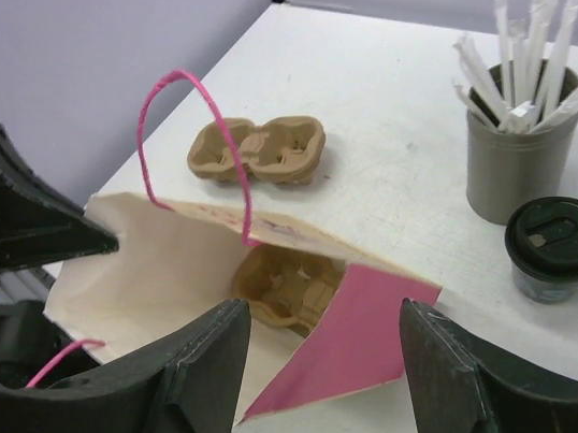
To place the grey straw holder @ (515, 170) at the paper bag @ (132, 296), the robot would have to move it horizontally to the left in the image.
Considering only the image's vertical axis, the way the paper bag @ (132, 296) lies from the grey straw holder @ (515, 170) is down.
